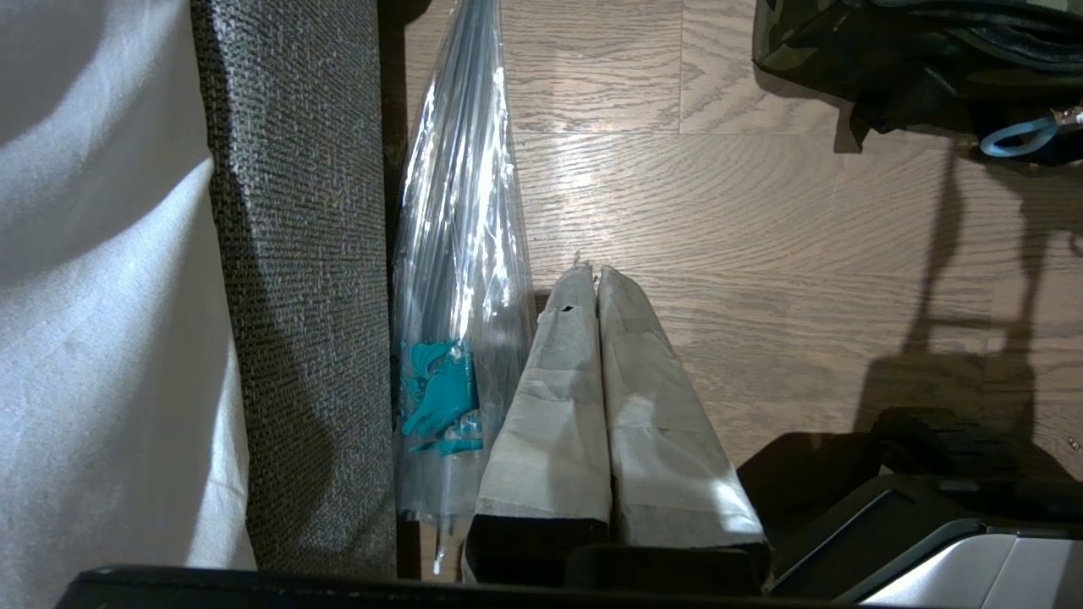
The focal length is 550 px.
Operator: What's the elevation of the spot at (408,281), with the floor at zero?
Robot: 3 inches.
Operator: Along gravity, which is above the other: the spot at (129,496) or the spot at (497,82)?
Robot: The spot at (129,496).
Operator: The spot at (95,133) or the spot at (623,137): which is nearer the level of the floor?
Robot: The spot at (623,137).
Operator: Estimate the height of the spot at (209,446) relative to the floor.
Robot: 14 inches.
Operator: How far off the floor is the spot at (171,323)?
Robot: 14 inches.
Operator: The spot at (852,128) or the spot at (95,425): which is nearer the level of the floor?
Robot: The spot at (852,128).
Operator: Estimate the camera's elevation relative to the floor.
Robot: 21 inches.
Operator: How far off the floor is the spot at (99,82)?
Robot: 15 inches.
